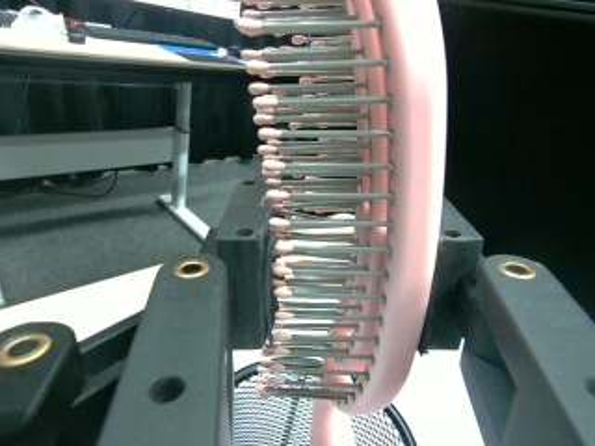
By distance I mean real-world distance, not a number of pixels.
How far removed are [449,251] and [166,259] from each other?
1579 millimetres

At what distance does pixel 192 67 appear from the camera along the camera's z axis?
1.057 metres

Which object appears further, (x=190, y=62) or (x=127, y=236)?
(x=127, y=236)

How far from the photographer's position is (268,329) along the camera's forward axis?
92 millimetres

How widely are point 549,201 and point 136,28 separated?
1.454 metres

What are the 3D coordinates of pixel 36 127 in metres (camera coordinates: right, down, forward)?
(-1.040, -0.382, 1.616)

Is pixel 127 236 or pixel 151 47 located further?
pixel 127 236

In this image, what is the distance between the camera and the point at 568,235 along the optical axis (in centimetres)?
98.3

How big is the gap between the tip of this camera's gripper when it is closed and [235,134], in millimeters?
2347

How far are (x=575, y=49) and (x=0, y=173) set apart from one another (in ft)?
5.741

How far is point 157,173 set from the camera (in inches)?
87.87

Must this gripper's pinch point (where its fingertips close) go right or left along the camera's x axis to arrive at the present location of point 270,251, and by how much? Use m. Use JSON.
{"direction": "left", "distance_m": 0.018}

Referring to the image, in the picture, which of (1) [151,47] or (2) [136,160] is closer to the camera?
(1) [151,47]

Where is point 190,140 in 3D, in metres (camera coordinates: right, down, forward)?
(-0.586, -0.455, 2.228)

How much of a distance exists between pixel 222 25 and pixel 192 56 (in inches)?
22.94

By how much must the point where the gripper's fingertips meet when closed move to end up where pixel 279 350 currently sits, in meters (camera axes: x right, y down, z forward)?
(-0.016, 0.027, -0.018)

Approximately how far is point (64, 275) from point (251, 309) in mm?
1524

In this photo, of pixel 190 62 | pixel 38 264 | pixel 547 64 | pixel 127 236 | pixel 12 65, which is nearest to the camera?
pixel 12 65

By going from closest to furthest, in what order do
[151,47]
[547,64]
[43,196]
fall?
[547,64], [151,47], [43,196]

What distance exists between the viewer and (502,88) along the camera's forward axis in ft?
3.412

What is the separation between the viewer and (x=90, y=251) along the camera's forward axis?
1523 millimetres

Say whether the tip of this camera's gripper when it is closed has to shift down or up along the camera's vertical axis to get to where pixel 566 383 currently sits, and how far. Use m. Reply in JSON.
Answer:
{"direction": "down", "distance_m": 0.019}

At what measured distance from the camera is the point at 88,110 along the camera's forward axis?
1.713 meters

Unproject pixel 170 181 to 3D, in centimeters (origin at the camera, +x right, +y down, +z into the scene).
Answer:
(-67.9, -22.4, 216.8)

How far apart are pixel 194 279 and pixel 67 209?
1952 mm

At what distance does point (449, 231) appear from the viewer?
8.7cm

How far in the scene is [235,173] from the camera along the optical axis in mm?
2382
